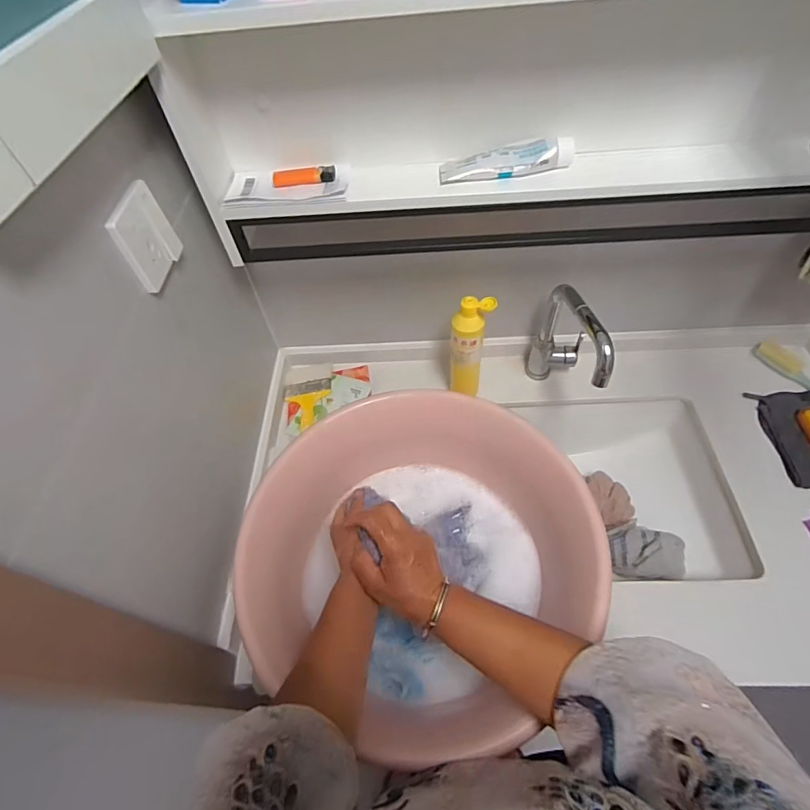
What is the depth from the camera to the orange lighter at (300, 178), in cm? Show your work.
Opposite edges: (271, 180), (336, 173)
True size across the line of sight ≈ 8.6 cm
Size in pixels = √((336 − 271)² + (180 − 173)²) = 65 px
Focal length ≈ 460 px
Depth = focal length × true size / size in pixels = 460 × 8.6 / 65 = 60.9 cm
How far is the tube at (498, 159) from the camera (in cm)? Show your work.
Opposite edges: (438, 176), (574, 147)
True size across the line of sight ≈ 17.3 cm
Size in pixels = √((574 − 438)² + (176 − 147)²) = 139 px
Depth = focal length × true size / size in pixels = 460 × 17.3 / 139 = 57.3 cm
